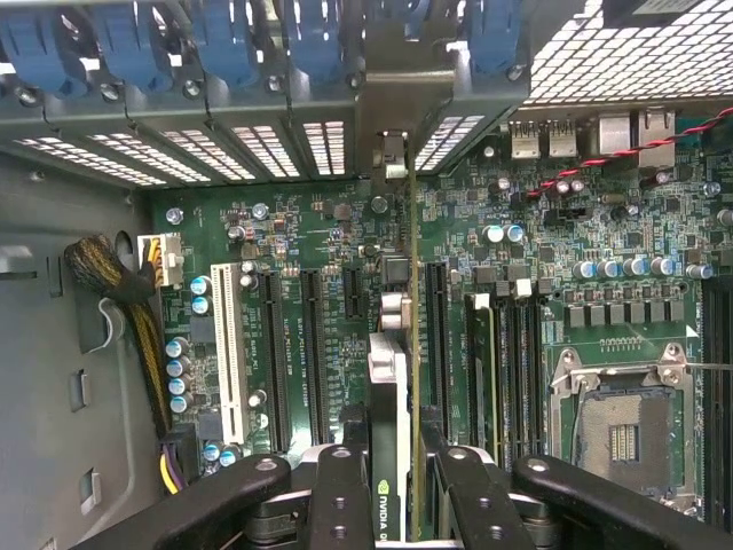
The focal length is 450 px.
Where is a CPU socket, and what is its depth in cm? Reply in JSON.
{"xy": [624, 429], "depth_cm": 23.3}
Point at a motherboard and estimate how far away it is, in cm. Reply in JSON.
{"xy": [299, 229], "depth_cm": 22.3}
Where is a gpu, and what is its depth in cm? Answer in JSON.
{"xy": [386, 367], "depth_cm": 13.5}
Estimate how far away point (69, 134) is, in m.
0.122
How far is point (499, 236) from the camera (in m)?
0.218
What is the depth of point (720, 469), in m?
0.236
